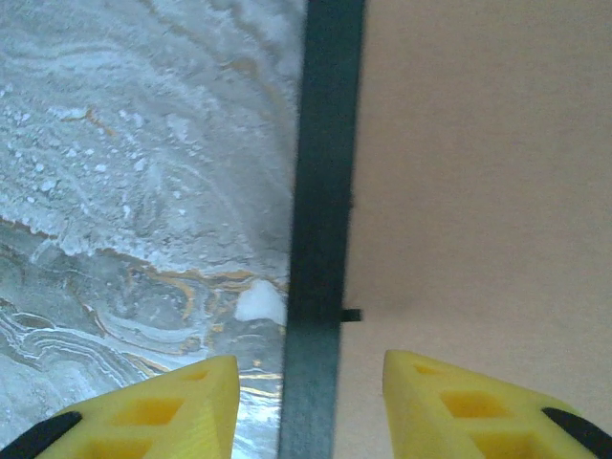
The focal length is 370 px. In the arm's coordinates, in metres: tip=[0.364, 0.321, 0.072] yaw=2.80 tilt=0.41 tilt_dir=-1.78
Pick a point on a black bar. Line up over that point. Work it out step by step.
Black bar: pixel (335, 21)
Going straight down, the gripper lands at: (317, 321)
Error right in the image ≈ 0.009 m
Error up in the image ≈ 0.109 m
Image right, in the arm's axes = (cos(yaw), sin(yaw)) = (cos(2.80), sin(2.80)) = (-0.942, 0.335)
Image up, in the arm's axes = (-sin(yaw), cos(yaw)) = (-0.335, -0.942)
Move = error right * image right + error up * image up = 0.009 * (-0.942, 0.335) + 0.109 * (-0.335, -0.942) = (-0.045, -0.100) m
Goal = tip + move = (0.364, 0.321) + (-0.045, -0.100) = (0.319, 0.221) m
Distance to move = sqrt((-0.045)^2 + (-0.100)^2) = 0.110 m
Lined up before moving (within 0.02 m)? 0.110 >= 0.02, so no
